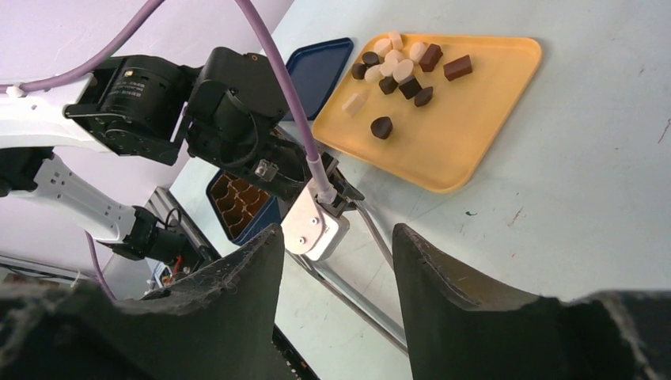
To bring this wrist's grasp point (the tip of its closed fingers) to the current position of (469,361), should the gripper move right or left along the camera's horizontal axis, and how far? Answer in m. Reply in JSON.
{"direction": "right", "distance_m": 0.024}

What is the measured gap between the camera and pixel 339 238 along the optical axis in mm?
281

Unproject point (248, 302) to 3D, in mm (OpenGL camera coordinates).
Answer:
(-24, -30, -92)

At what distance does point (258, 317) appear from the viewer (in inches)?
4.06

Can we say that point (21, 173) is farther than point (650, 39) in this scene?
Yes

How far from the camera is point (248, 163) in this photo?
1.028ft

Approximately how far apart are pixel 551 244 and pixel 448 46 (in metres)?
0.321

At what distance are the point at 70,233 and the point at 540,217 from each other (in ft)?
3.384

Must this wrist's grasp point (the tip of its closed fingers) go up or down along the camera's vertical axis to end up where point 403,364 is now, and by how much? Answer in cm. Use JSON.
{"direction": "down", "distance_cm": 16.1}

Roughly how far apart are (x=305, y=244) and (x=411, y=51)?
38.0cm

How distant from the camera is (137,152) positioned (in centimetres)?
28.8

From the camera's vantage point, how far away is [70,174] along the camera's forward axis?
0.472 metres

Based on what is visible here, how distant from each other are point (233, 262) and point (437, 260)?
60 millimetres

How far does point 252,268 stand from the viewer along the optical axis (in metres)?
0.097

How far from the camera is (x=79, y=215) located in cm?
49.9

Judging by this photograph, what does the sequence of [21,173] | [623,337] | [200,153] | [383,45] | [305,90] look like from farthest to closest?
[305,90] → [383,45] → [21,173] → [200,153] → [623,337]

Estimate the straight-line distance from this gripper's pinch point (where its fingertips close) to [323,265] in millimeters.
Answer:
329

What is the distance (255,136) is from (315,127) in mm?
321

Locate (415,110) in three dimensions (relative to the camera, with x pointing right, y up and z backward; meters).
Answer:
(0.109, 0.113, -0.483)

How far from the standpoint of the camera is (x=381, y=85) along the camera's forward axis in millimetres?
525

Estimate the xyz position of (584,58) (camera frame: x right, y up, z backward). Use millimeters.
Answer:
(269, 144, -369)

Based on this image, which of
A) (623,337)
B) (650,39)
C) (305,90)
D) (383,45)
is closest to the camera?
(623,337)

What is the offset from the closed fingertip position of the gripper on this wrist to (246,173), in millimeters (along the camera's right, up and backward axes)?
(-86, 34, -173)

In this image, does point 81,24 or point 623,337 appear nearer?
point 623,337

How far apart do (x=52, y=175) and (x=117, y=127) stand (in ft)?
0.888

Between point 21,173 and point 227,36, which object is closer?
point 21,173

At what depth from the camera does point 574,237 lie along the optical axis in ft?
1.002
